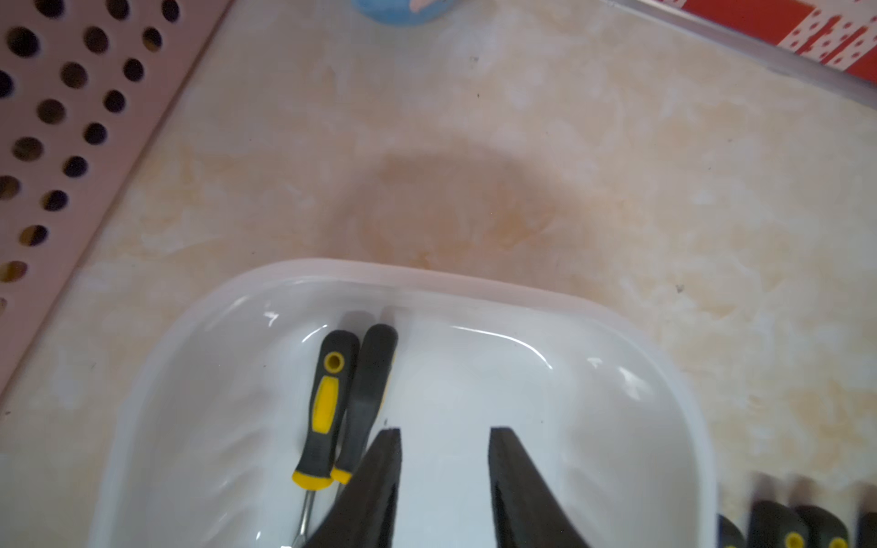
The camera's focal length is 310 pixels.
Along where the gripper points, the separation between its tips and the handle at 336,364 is 40 mm.
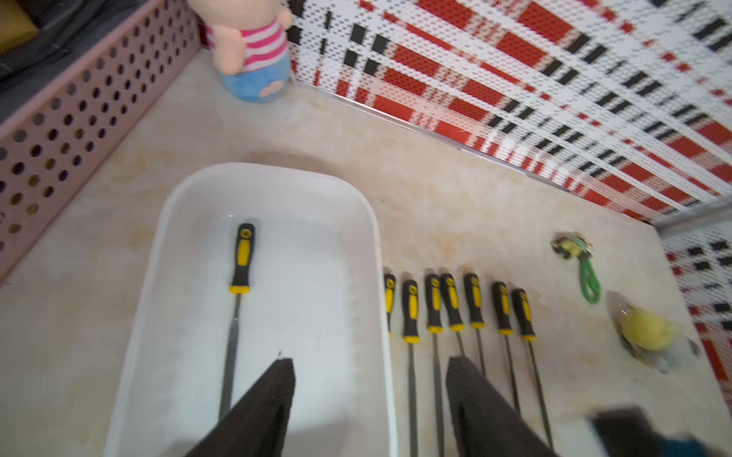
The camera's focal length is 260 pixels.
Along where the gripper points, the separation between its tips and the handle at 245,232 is 155 mm.
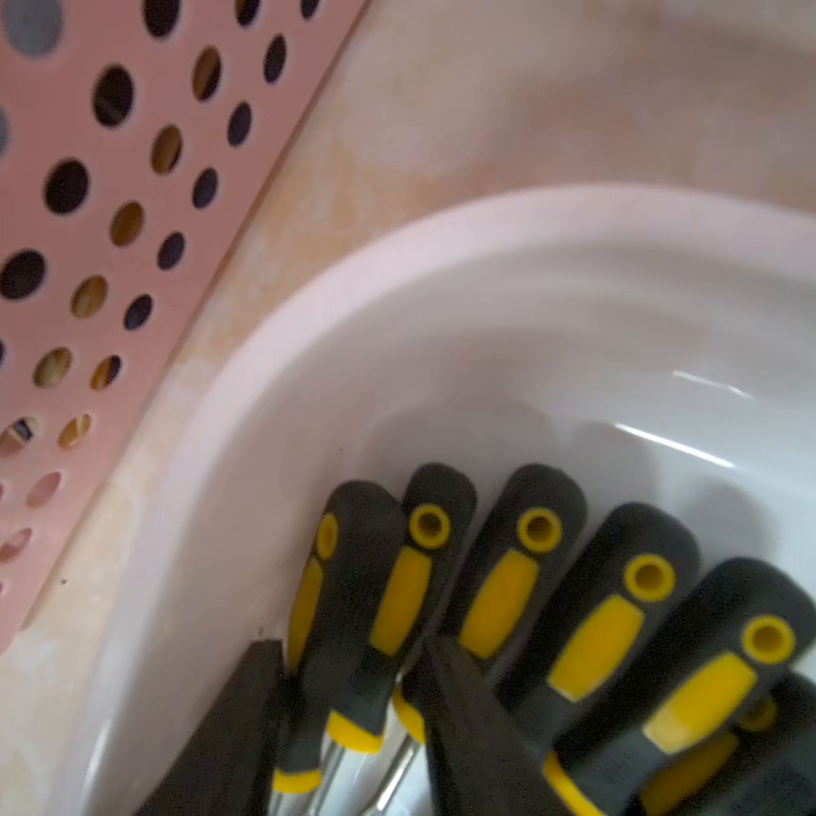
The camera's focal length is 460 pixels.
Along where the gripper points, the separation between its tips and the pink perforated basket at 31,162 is 7 mm.
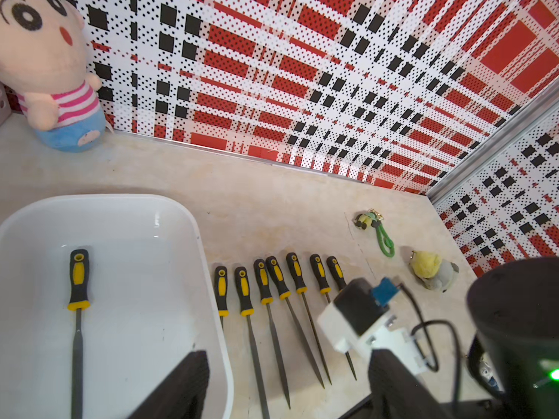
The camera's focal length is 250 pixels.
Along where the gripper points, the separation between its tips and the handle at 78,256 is 165 mm.
